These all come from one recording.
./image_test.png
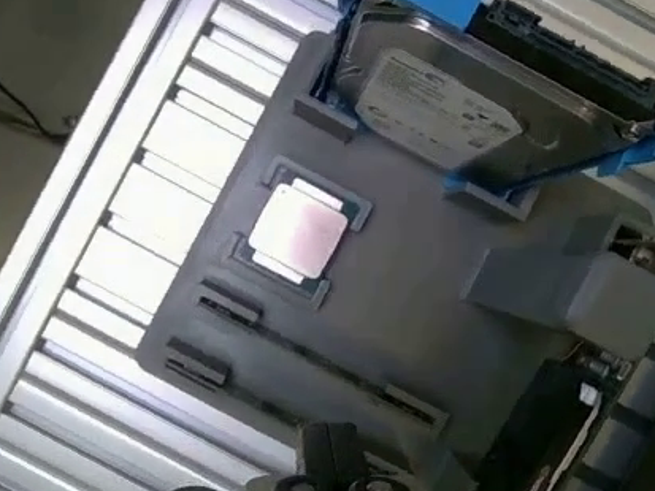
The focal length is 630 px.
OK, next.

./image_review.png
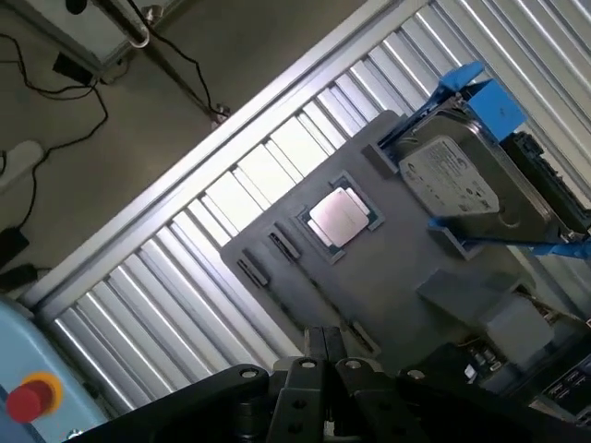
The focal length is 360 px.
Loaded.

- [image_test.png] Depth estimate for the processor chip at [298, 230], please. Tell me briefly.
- Close to 32 centimetres.
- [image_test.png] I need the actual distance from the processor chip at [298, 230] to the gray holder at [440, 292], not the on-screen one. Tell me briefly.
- Just about 8 centimetres.
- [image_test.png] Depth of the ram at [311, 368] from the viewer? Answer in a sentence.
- I'd estimate 34 centimetres.
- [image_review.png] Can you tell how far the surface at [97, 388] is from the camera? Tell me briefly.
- About 34 centimetres.
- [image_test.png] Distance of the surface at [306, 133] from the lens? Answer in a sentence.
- That's 34 centimetres.
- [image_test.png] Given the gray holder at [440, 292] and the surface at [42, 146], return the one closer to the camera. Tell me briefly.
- Should be the gray holder at [440, 292].
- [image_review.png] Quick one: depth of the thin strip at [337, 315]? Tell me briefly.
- Somewhere near 33 centimetres.
